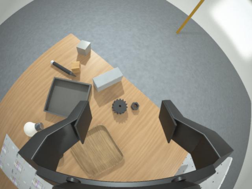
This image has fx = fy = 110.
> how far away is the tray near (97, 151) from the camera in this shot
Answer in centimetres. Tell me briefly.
Maybe 30.9 centimetres.
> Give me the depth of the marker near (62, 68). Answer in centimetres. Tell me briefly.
Depth: 35.2 centimetres.
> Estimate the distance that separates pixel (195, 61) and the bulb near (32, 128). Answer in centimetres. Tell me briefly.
Just about 249.0 centimetres.
